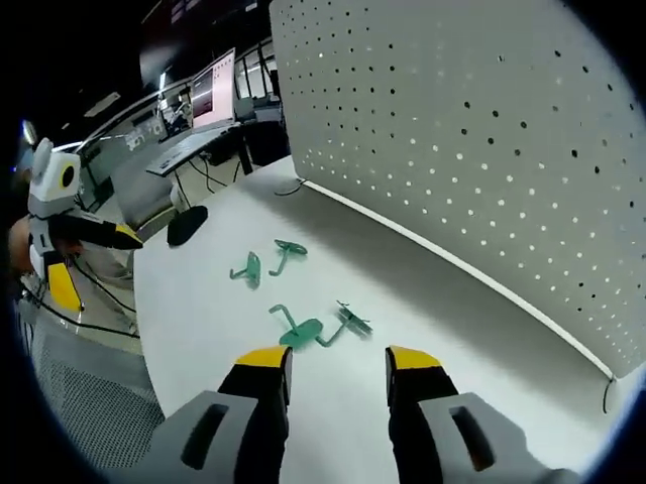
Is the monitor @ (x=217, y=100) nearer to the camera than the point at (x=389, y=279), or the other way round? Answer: The point at (x=389, y=279).
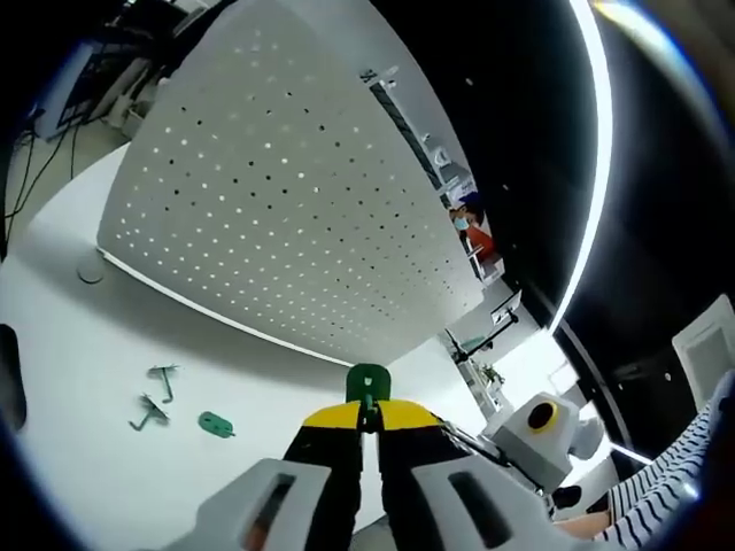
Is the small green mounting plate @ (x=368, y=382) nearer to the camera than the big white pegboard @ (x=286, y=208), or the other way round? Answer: The small green mounting plate.
